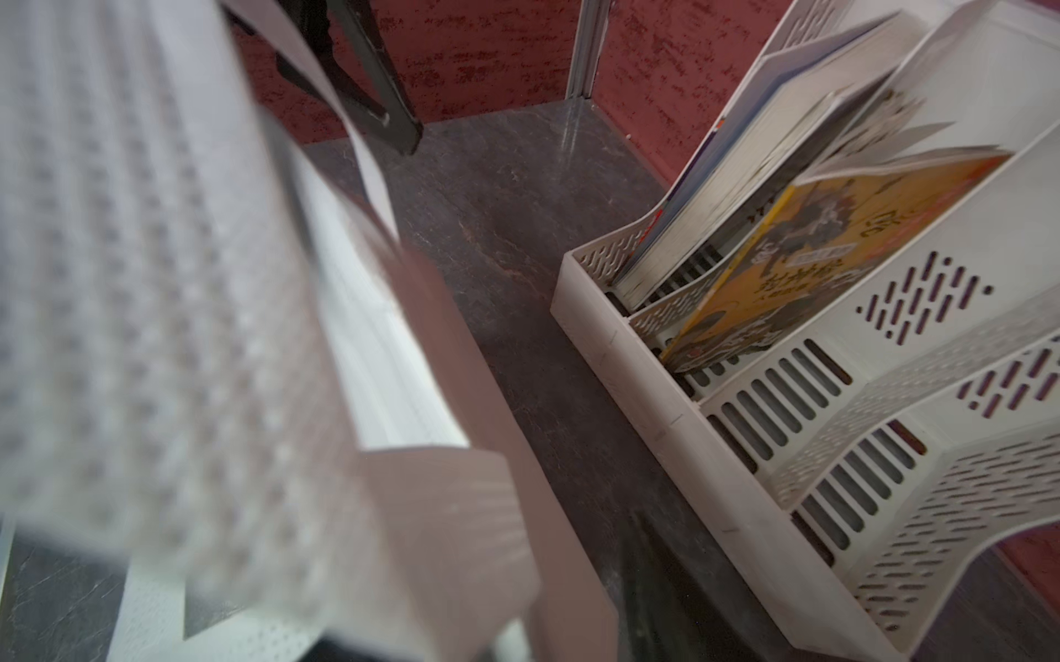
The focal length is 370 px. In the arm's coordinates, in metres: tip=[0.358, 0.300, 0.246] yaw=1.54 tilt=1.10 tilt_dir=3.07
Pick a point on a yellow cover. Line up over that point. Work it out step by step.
Yellow cover: at (804, 258)
Spot straight below the gripper: (494, 589)
Error right in the picture ≈ 0.191 m
Error up in the picture ≈ 0.167 m
Picture right, in the arm's axes = (cos(yaw), sin(yaw)) = (cos(1.54), sin(1.54)) = (0.031, 1.000)
Picture up, in the arm's axes = (-sin(yaw), cos(yaw)) = (-1.000, 0.031)
Move = error right × picture right + error up × picture up = 0.191 × (0.031, 1.000) + 0.167 × (-1.000, 0.031) = (-0.161, 0.196) m
Goal = tip + move = (0.358, 0.300) + (-0.161, 0.196) = (0.197, 0.496) m
Distance to move = √((-0.161)² + 0.196²) = 0.254 m
Lined up to begin with (within 0.02 m)? 0.254 ≥ 0.02, so no
